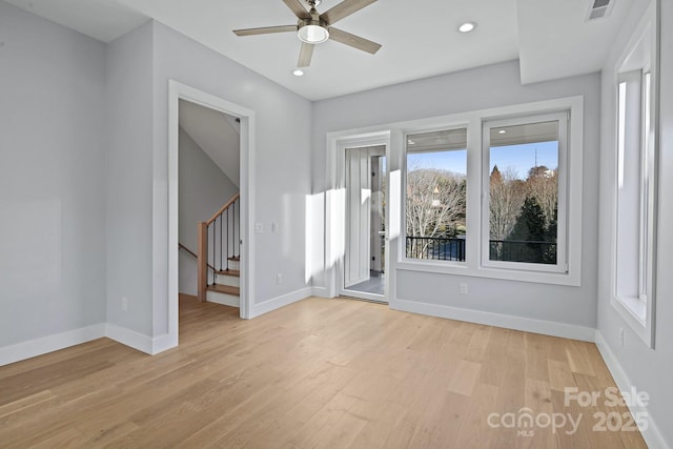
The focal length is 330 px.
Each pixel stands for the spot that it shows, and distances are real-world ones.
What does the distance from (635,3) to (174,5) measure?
10.9ft

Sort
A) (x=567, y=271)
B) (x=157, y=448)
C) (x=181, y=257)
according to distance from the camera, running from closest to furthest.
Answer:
(x=157, y=448)
(x=567, y=271)
(x=181, y=257)

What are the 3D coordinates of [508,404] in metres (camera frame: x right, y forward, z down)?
(1.13, 2.15, 1.18)

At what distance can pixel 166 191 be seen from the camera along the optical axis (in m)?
3.00

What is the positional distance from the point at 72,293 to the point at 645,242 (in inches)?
189

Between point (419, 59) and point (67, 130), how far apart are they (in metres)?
3.54

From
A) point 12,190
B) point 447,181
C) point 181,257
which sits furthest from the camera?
point 181,257

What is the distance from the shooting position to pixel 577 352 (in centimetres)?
296

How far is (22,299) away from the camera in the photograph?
279 cm

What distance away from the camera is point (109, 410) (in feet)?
6.79

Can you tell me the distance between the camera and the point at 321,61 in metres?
3.63

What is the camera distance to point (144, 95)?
2.95 metres

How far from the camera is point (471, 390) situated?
2.32 metres

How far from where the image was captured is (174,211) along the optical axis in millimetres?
3051

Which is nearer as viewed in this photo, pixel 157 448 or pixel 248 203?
pixel 157 448

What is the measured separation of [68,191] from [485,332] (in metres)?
4.33

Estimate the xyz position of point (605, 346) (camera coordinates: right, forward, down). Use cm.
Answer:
(230, 281, 104)

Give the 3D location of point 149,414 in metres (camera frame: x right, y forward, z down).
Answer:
(-1.15, 2.03, 1.17)

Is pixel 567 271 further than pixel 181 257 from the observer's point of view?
No

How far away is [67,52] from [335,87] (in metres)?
2.83

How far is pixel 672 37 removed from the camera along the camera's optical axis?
1620 millimetres

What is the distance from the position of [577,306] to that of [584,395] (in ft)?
4.19

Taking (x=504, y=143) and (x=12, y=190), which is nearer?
(x=12, y=190)
